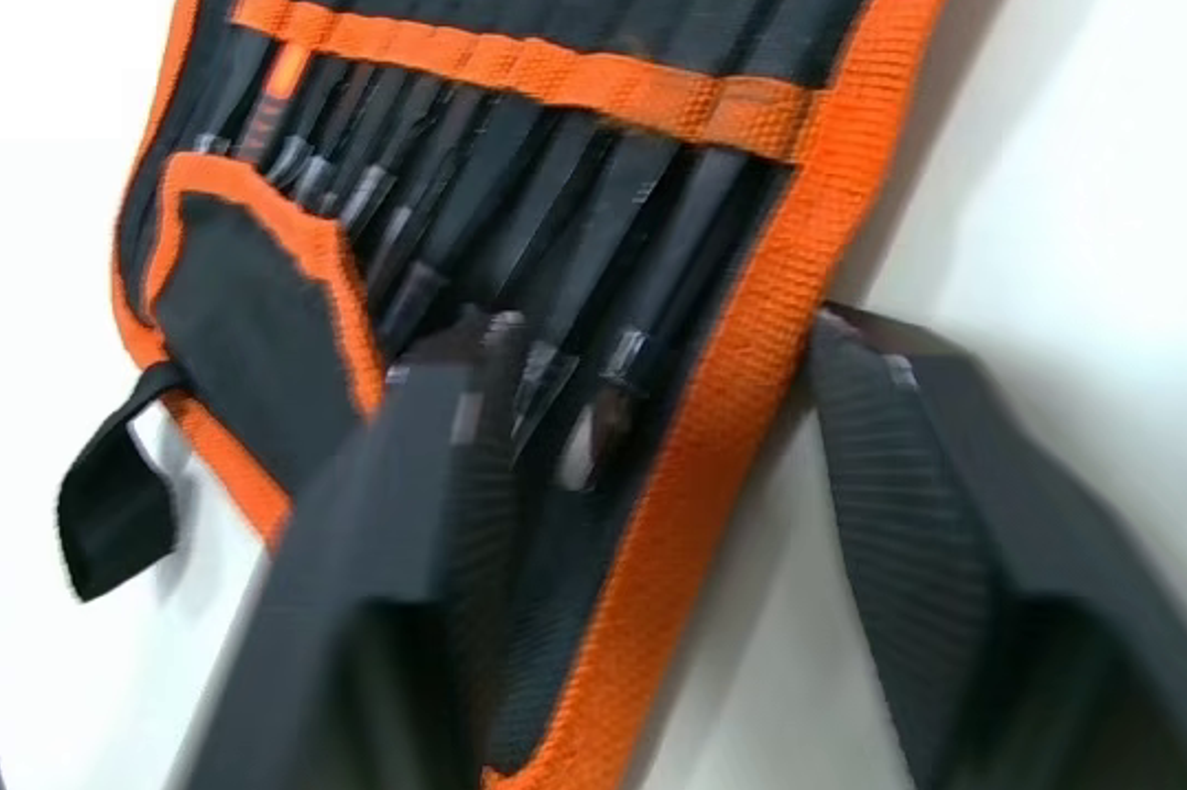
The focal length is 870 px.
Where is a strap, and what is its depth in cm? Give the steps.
Location: (117, 520)
Edge pixels: (67, 475), (166, 484)
Apparent size = sqrt((166 - 67)^2 + (484 - 475)^2) = 99 px
Actual size ≈ 1.9 cm
Depth = focal length * actual size / apparent size = 870 * 1.9 / 99 = 16.7 cm
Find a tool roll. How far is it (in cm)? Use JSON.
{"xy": [551, 42], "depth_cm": 13.3}
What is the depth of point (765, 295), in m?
0.095
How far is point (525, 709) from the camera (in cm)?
9.9
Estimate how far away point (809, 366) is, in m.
0.094
